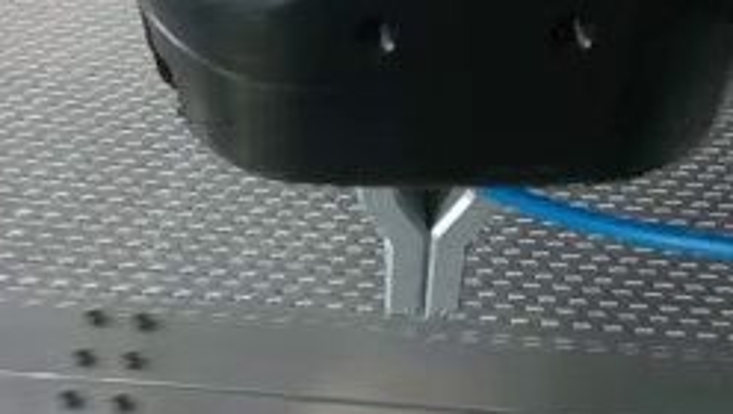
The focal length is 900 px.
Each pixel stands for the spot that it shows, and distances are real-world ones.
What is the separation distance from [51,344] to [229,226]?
0.143m

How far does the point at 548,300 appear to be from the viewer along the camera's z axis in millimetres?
591

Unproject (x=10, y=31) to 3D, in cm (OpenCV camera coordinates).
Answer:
(-30.1, -14.8, 76.7)

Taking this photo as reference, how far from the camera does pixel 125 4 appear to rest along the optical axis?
80.4 cm

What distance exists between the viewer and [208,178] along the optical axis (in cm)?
65.5

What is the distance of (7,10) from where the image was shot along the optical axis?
2.584 feet

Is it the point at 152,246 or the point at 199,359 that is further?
the point at 152,246

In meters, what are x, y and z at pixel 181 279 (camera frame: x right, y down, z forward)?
(-0.122, 0.048, 0.587)

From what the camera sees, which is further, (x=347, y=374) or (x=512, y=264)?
(x=512, y=264)

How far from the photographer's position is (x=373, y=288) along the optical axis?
23.25 inches

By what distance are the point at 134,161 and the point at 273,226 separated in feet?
0.403

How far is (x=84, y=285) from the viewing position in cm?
58.0

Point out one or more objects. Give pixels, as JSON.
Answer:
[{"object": "blue cable", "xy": [675, 238]}]

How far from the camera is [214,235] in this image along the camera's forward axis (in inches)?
24.31

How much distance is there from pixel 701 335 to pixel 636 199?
0.124 m

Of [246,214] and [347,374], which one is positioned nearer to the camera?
[347,374]

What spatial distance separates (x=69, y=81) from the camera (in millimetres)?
725
